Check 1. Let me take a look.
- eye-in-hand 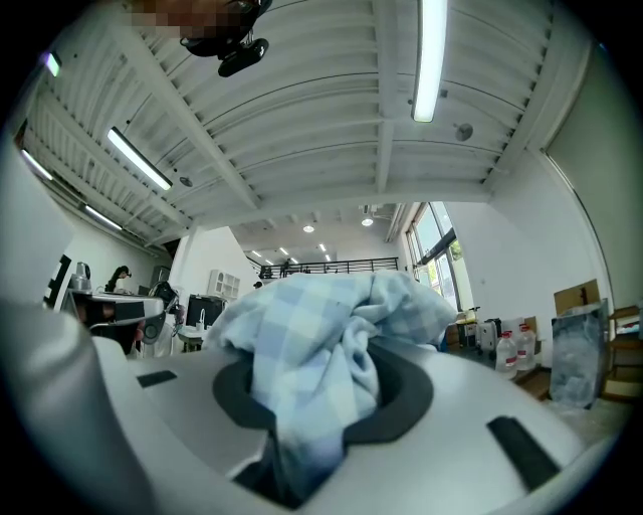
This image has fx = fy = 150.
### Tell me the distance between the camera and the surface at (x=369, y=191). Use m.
2.0

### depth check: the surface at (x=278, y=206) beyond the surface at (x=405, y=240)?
No

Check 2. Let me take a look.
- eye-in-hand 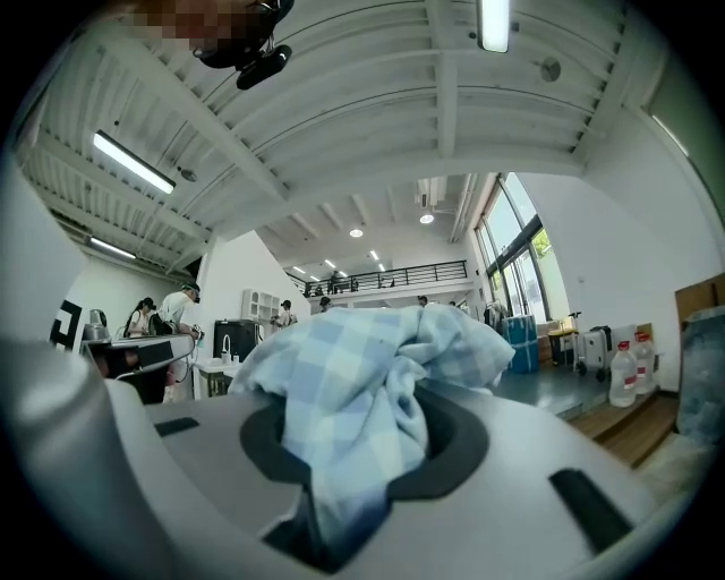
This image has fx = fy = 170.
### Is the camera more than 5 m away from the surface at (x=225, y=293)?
No

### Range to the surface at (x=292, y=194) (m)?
1.9

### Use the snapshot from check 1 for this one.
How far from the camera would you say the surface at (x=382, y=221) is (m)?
7.4

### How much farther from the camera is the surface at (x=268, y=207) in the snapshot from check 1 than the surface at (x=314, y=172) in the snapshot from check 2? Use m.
0.5

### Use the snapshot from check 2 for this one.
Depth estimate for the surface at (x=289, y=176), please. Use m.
1.8

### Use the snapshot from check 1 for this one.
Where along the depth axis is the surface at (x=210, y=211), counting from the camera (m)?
2.6

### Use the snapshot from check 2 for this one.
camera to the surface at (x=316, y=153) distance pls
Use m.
1.5

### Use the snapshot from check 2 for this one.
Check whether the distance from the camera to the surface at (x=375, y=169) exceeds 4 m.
No

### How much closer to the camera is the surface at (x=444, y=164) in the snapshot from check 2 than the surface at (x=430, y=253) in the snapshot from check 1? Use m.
3.1

